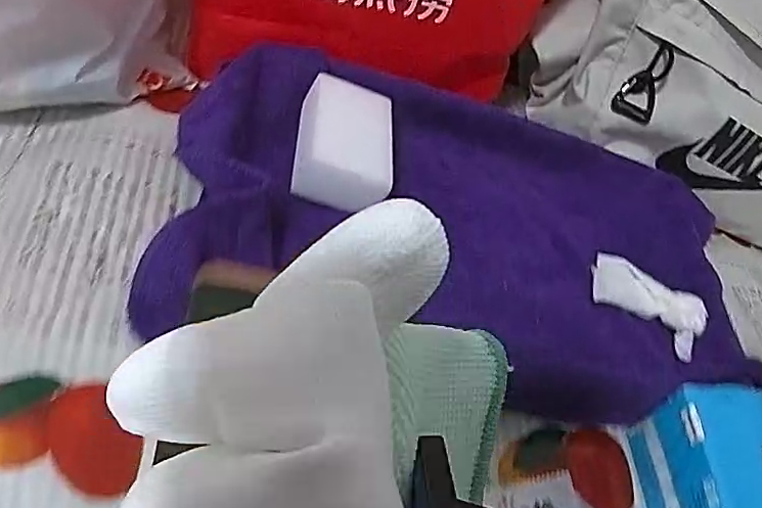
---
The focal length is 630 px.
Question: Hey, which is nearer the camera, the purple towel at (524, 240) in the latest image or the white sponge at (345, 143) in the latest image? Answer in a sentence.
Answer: Between the purple towel at (524, 240) in the latest image and the white sponge at (345, 143) in the latest image, the one that comes first in depth is the white sponge.

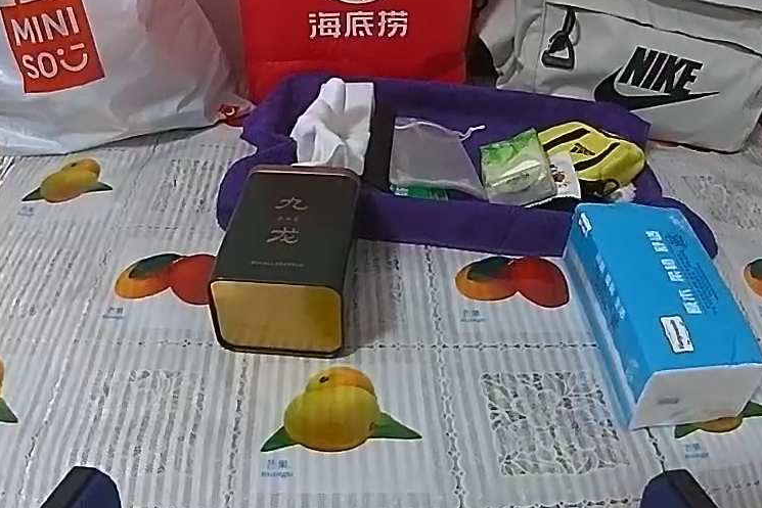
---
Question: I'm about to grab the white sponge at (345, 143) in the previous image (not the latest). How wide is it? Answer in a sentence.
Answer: The white sponge at (345, 143) in the previous image (not the latest) is roughly 5.5 cm across.

